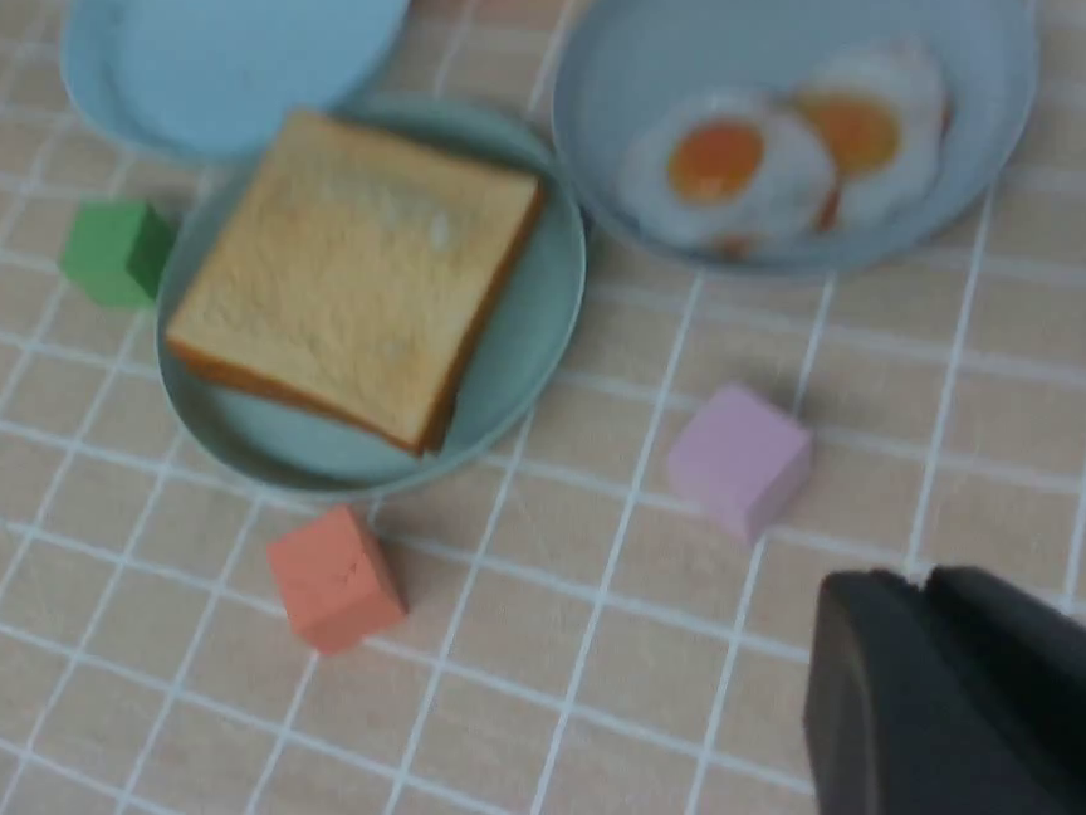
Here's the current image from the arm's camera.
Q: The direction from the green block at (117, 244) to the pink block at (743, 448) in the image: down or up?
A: down
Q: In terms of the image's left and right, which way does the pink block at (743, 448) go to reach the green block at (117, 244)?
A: left
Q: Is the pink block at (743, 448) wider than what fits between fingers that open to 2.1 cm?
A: yes
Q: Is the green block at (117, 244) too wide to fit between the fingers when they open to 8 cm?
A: no
